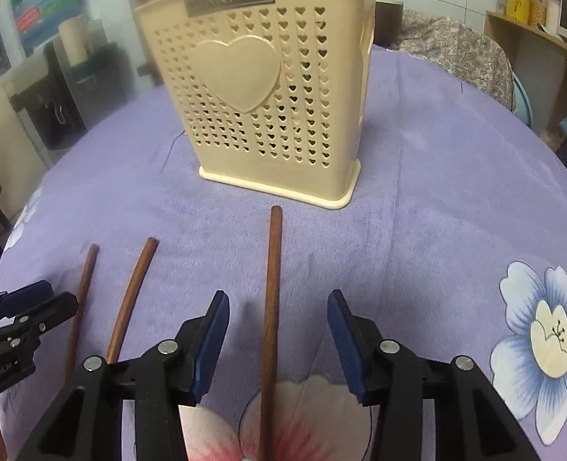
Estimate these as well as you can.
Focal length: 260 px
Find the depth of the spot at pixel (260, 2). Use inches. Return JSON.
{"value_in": 3.4}

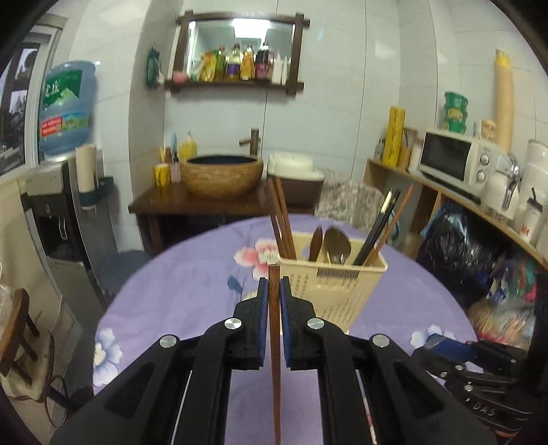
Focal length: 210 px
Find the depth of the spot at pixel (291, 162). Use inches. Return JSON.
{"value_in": 28.5}

